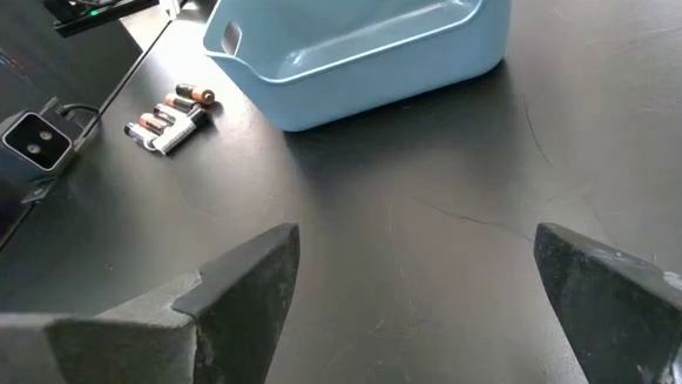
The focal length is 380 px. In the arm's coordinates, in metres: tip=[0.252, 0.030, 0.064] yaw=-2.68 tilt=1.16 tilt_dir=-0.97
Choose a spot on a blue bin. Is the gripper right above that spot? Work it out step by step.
Blue bin: at (337, 36)
Where the gripper would land: (456, 340)
Offset right in the picture ≈ -0.072 m
Offset up in the picture ≈ 0.291 m
Picture right, in the arm's axes = (cos(yaw), sin(yaw)) = (cos(-2.68), sin(-2.68)) = (-0.895, -0.445)
Picture up, in the arm's axes = (-sin(yaw), cos(yaw)) = (0.445, -0.895)
Move = offset right * picture right + offset up * picture up = -0.072 * (-0.895, -0.445) + 0.291 * (0.445, -0.895) = (0.194, -0.228) m
Target = tip + move = (0.252, 0.030) + (0.194, -0.228) = (0.446, -0.198) m
Distance to move = sqrt(0.194^2 + (-0.228)^2) = 0.299 m
Lined up (within 0.02 m)? 0.299 >= 0.02, so no
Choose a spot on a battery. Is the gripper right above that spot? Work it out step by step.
Battery: at (202, 95)
Where the gripper would land: (456, 340)
Offset right in the picture ≈ -0.197 m
Offset up in the picture ≈ 0.233 m
Picture right, in the arm's axes = (cos(yaw), sin(yaw)) = (cos(-2.68), sin(-2.68)) = (-0.895, -0.445)
Picture up, in the arm's axes = (-sin(yaw), cos(yaw)) = (0.445, -0.895)
Move = offset right * picture right + offset up * picture up = -0.197 * (-0.895, -0.445) + 0.233 * (0.445, -0.895) = (0.280, -0.121) m
Target = tip + move = (0.252, 0.030) + (0.280, -0.121) = (0.532, -0.091) m
Distance to move = sqrt(0.280^2 + (-0.121)^2) = 0.305 m
Lined up (within 0.02 m)? 0.305 >= 0.02, so no
